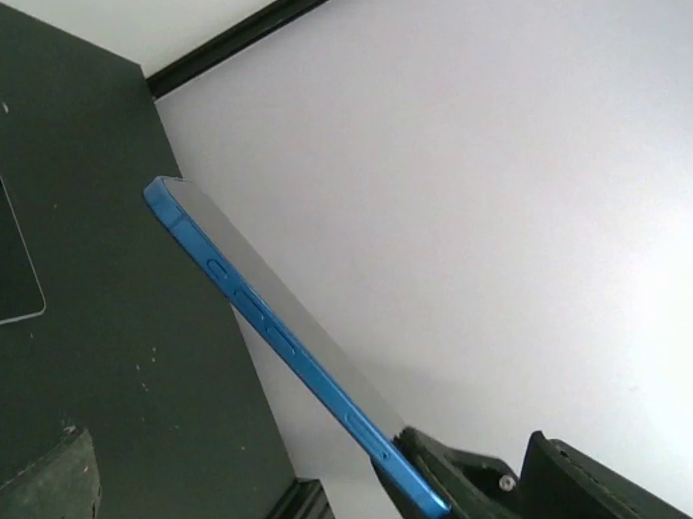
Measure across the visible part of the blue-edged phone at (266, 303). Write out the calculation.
Actual size ≈ 14.1 cm
Edges: (158, 178), (447, 510)
Apparent size = sqrt((447 - 158)^2 + (510 - 178)^2) = 440 px
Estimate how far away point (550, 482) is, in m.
0.082
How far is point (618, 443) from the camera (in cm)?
73.0
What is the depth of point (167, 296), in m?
0.690
